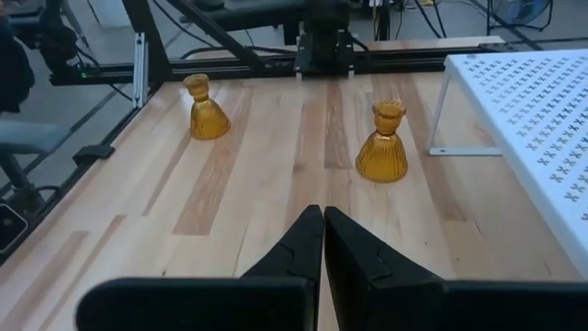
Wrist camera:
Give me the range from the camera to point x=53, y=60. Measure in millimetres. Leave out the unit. 665
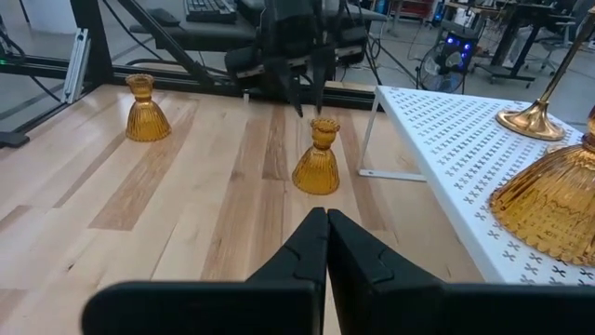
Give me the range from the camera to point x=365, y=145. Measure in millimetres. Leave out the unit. 436
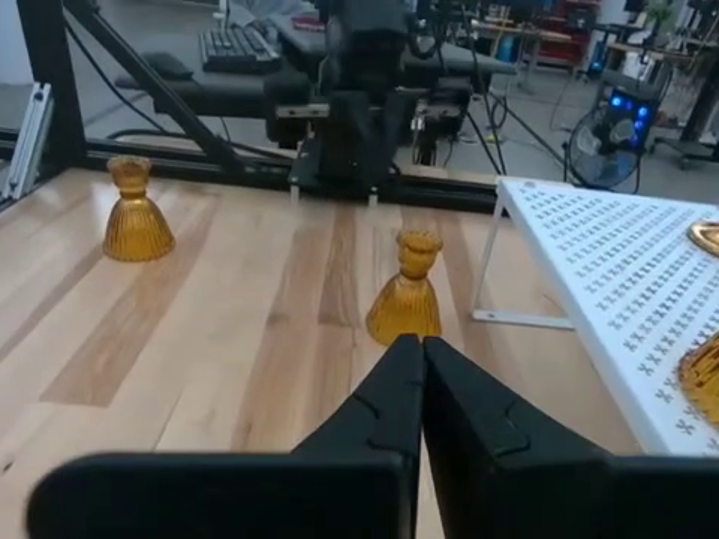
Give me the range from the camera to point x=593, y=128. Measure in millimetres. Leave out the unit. 3334
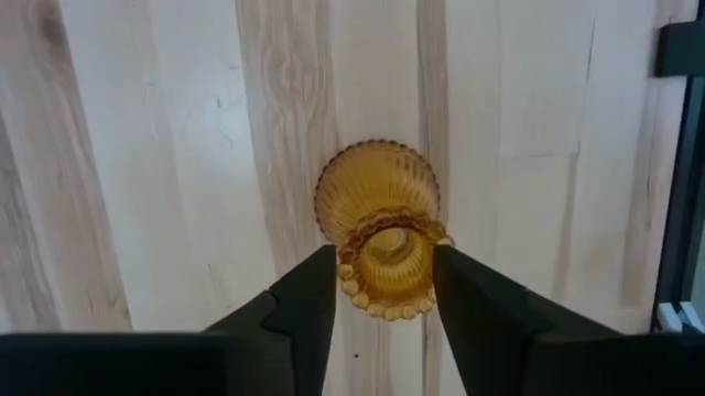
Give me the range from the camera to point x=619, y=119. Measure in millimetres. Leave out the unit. 197
